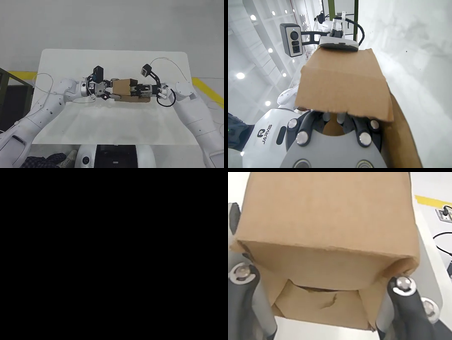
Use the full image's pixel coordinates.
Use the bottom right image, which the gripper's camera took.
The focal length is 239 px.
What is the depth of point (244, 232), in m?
0.09
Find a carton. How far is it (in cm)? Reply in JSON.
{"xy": [327, 197], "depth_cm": 10.2}
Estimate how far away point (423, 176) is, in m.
2.03
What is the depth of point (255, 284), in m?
0.09
